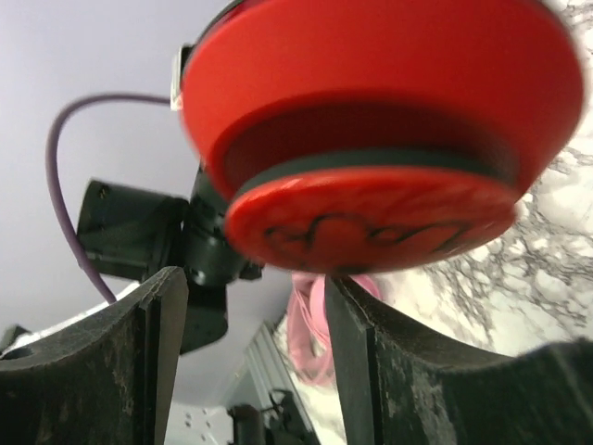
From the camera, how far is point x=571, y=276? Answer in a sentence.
It's roughly 41.0 centimeters from the lens.

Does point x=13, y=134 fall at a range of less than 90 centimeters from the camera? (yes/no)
yes

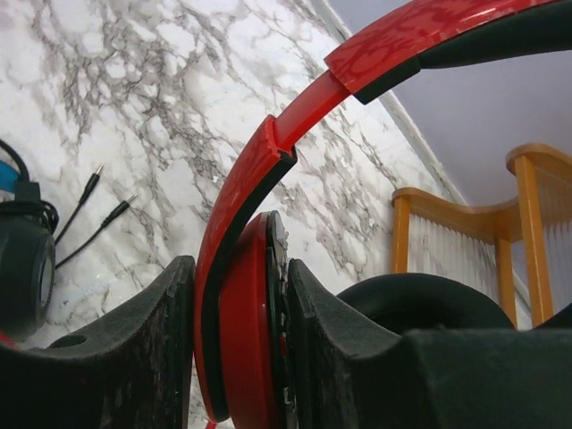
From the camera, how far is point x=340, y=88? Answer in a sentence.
It's roughly 8.9 centimeters from the lens.

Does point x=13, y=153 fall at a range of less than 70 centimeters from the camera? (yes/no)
yes

